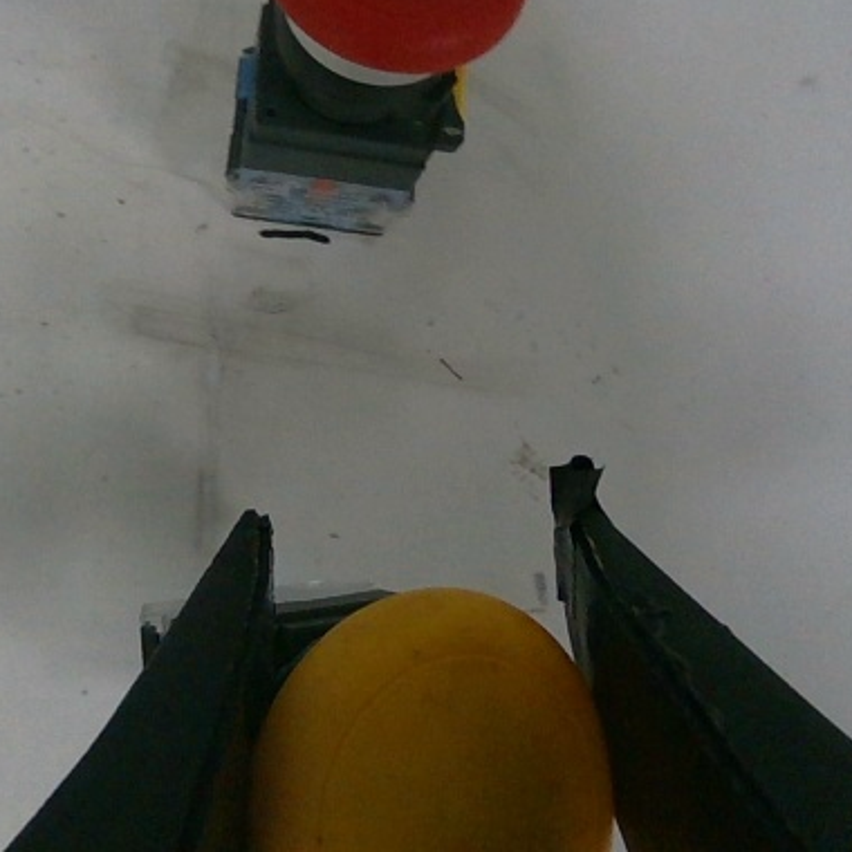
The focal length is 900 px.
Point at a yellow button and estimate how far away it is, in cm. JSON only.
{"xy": [422, 727], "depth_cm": 7.5}
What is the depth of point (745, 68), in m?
0.215
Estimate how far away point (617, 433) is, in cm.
18.6
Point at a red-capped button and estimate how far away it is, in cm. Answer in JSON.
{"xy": [364, 3], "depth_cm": 11.6}
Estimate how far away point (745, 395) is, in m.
0.193
